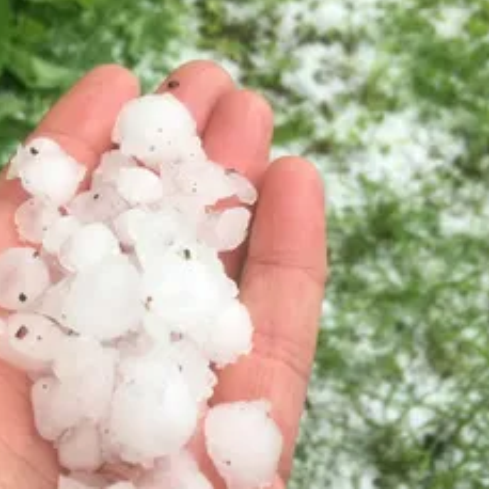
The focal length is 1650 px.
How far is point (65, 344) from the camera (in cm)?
45.2
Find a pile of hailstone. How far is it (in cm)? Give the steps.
Pixel: (129, 308)
Edges: (124, 107), (154, 487)
Size in pixels = sqrt((154 - 124)**2 + (487 - 107)**2) = 381 px
Physical size ~ 10.7 cm
Depth = focal length * physical size / size in pixels = 1650 * 10.7 / 381 = 46.3 cm
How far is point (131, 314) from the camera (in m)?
0.46
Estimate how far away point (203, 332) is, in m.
0.46
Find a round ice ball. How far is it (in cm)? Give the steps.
Pixel: (150, 411)
Edges: (146, 464), (156, 357)
Size in pixels = sqrt((156 - 146)**2 + (464 - 357)**2) = 107 px
Physical size ~ 2.8 cm
Depth = focal length * physical size / size in pixels = 1650 * 2.8 / 107 = 43.2 cm
